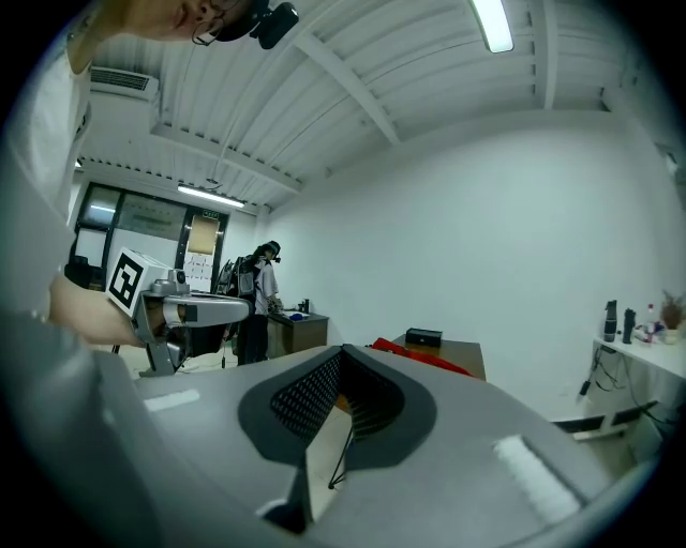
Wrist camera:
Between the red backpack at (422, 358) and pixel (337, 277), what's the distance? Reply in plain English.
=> The red backpack at (422, 358) and pixel (337, 277) sit about 4.5 ft from each other.
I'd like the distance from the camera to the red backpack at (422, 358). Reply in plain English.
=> Looking through the camera, the red backpack at (422, 358) is about 1.8 ft away.
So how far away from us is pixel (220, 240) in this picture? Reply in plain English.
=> The depth of pixel (220, 240) is 10.5 ft.
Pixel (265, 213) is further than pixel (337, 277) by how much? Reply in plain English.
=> Along the optical axis, pixel (265, 213) lies beyond pixel (337, 277) by 5.5 ft.
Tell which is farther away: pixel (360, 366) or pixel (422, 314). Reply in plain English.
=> Depth comparison of pixel (360, 366) and pixel (422, 314): the farther is pixel (422, 314).
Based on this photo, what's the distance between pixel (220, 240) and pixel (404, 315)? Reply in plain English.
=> Taking depth into account, pixel (220, 240) and pixel (404, 315) are 13.3 ft apart.
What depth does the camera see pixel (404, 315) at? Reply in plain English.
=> From the lens, pixel (404, 315) is about 4.2 ft away.
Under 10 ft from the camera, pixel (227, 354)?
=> yes
